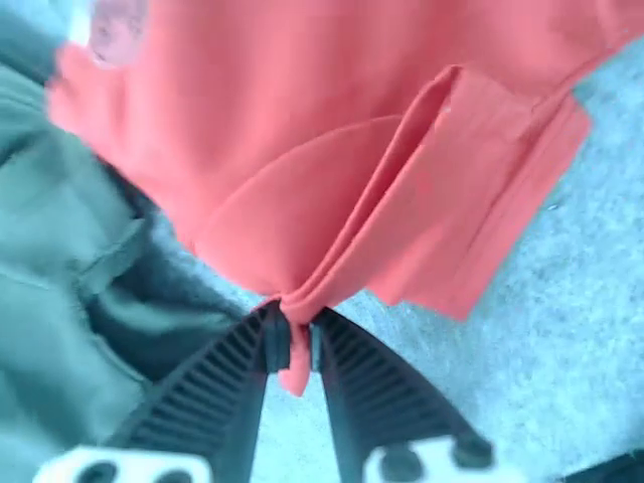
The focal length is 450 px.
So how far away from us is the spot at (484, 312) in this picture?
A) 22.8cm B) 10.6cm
A) 22.8cm
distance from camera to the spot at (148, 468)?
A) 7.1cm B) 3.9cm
A) 7.1cm
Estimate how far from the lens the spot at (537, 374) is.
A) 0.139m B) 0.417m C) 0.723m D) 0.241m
D) 0.241m
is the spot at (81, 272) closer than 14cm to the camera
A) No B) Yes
A) No
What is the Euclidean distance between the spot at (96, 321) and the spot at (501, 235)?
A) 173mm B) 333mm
A) 173mm
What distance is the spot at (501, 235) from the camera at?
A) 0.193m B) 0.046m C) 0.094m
A) 0.193m
